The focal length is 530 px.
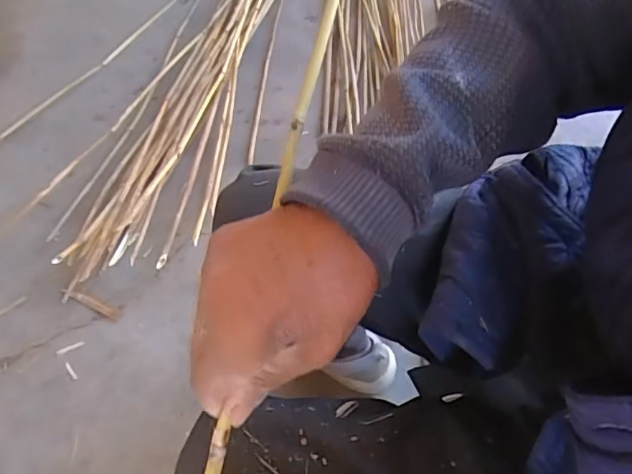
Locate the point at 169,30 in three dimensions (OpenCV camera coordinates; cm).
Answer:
(-38.4, -54.3, 137.0)

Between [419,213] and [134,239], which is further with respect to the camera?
[134,239]

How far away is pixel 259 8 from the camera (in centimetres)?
140.2

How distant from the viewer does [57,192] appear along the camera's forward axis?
1032mm

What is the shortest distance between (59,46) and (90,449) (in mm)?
999

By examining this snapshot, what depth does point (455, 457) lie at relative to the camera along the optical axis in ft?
1.326

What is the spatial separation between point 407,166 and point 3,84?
4.553ft

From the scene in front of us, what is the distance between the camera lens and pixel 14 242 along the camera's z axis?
965 mm

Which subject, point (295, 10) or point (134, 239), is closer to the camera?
point (134, 239)

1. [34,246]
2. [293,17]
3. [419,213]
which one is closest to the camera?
[419,213]

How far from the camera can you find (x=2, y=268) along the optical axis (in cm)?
95.6

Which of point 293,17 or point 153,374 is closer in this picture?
point 153,374

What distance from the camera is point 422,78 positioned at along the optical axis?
288 mm

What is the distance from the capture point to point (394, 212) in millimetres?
255

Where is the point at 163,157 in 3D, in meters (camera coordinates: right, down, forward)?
(-0.305, -0.160, 1.055)

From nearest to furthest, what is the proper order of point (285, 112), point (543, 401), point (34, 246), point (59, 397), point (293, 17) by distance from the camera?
point (543, 401), point (59, 397), point (34, 246), point (285, 112), point (293, 17)

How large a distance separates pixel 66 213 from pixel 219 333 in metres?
0.886

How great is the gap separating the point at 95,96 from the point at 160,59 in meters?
0.201

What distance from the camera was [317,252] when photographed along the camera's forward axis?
252 millimetres

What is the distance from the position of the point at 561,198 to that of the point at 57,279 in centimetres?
84.2

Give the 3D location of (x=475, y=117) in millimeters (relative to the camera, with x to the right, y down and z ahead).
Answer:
(87, -66, 289)

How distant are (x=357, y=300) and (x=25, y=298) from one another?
0.863m

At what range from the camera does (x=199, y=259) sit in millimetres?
1016
